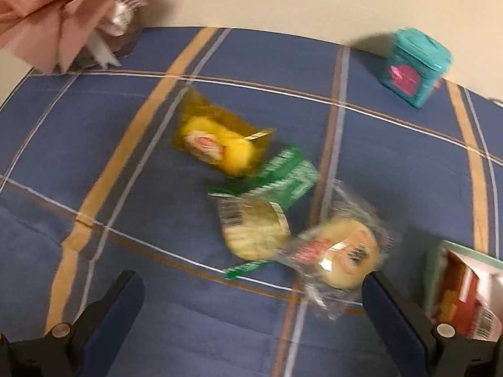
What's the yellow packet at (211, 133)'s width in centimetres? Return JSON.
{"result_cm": 5.6}
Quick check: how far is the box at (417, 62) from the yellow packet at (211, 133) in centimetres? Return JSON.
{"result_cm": 26.8}
